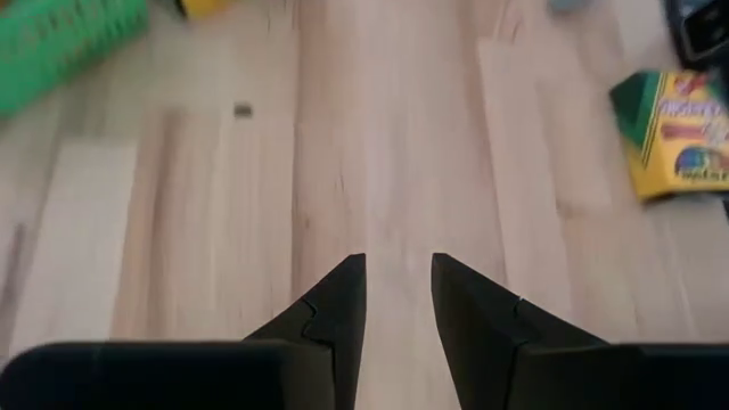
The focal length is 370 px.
> Would the yellow-green crayon box @ x=672, y=119 sit on the left once the photo is rotated through 180 degrees?
Yes.
> Which side of the frame, left or right, is free of the green tray @ x=59, y=33?
Right.
> Suppose the image is cut in two down the middle and only the right piece is saved. Is the yellow-green crayon box @ x=672, y=119 in the saved piece?
Yes.
> Would the test x < width / 2 evaluate to true for the green tray @ x=59, y=33?
Yes.
